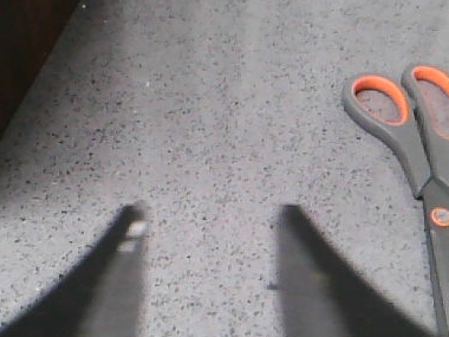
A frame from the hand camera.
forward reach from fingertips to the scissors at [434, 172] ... 18.3 cm
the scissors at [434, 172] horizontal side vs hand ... Right
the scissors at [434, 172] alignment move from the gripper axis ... 12.2 cm right, 8.5 cm down
